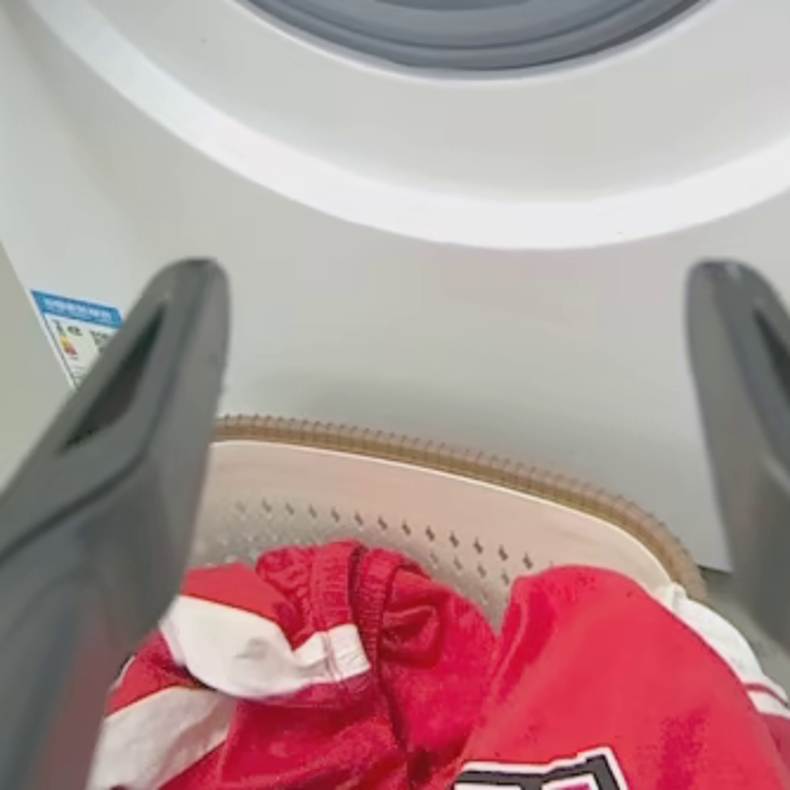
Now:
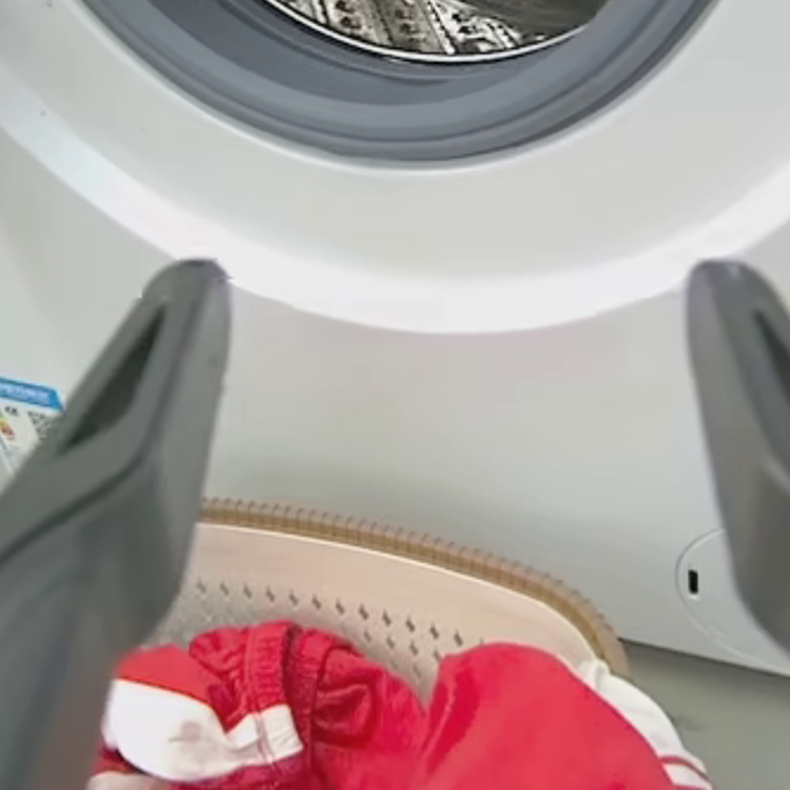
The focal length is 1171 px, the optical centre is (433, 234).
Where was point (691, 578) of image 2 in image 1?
hidden
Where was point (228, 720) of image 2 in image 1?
[295, 638]
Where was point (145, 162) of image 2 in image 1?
[206, 75]
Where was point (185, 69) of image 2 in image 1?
out of view
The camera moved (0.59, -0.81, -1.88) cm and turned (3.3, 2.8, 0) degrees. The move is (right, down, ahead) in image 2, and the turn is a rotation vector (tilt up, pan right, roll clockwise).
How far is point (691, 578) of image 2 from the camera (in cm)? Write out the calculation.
In image 1: hidden, so can't triangulate
Depth by eye ≈ 58.6 cm
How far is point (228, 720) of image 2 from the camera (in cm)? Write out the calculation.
In image 1: (295, 638)
Lens distortion: small
Without the rotation = (295, 638) rotated by (-3.3, -2.8, 0) degrees = (233, 718)
Disparity in x = 233 − 228 = 5 px, too small to triangulate
Depth by eye ≈ 52.6 cm
